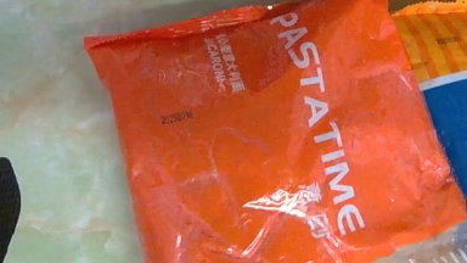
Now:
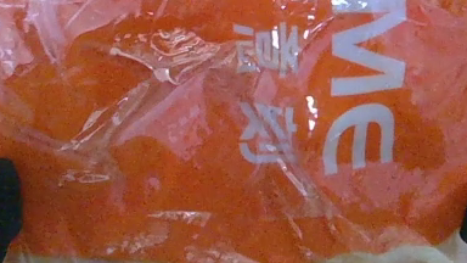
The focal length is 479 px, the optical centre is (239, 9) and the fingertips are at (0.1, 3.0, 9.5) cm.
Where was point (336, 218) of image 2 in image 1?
[350, 252]
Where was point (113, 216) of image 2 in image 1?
out of view
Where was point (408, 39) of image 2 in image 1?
[352, 177]
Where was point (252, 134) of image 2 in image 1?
[314, 227]
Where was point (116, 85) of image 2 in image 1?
[263, 219]
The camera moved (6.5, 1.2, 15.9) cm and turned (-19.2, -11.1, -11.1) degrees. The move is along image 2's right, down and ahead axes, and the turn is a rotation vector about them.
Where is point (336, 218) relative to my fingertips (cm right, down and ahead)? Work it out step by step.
In image 1: (350, 252)
Lens distortion: small
Without the rotation = (350, 252) rotated by (19.2, 11.1, 11.1) degrees = (403, 106)
Parallax in y = 106 - 218 = -112 px
Pixels from centre = 106 - 9 = 97 px
Depth = (focal length · move down - pixels from centre · move ahead) / parallax = (479 · 1.2 - 97 · 15.9) / (-112) = (574.8 - 1542.3) / (-112) = -967.5 / (-112) = 8.6 cm
Right of the camera = (x - centre x) · depth / focal length = (336 - 239) · 8.6 / 479 = 1.7 cm
Down from the camera = (y - centre y) · depth / focal length = (218 - 9) · 8.6 / 479 = 3.8 cm
From the fingertips = (right, down, depth) - fingertips = (1.7, 3.8, 8.6) - (0.1, 3.0, 9.5) = (1.6, 0.8, -0.9) cm
Is that point where the fingertips would close? yes
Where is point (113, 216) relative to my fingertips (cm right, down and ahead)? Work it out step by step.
In image 1: out of view, so can't triangulate
Estimated depth ≈ 8.4 cm
Right of the camera = (x - centre x) · depth / focal length = (113 - 239) · 8.4 / 479 = -2.2 cm
Down from the camera = (y - centre y) · depth / focal length = (216 - 9) · 8.4 / 479 = 3.6 cm
From the fingertips = (right, down, depth) - fingertips = (-2.2, 3.6, 8.4) - (0.1, 3.0, 9.5) = (-2.3, 0.6, -1.1) cm
Is that point where the fingertips would close? maybe
